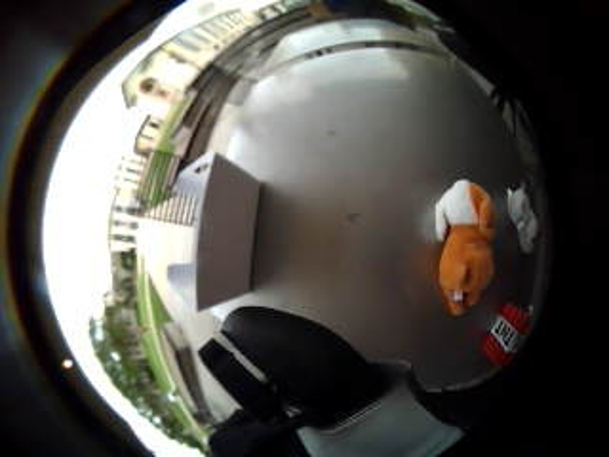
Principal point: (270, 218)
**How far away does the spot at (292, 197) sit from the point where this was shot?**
Roughly 37.2 centimeters.

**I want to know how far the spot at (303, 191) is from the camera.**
It's about 35.5 centimeters away.

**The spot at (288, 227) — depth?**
Its depth is about 36.5 centimeters.

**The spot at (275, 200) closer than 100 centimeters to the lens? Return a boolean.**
true

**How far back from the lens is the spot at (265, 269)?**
38.1 centimeters from the camera.

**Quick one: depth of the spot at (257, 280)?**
38.8 centimeters from the camera.

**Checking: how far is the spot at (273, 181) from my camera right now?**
Approximately 41.8 centimeters.

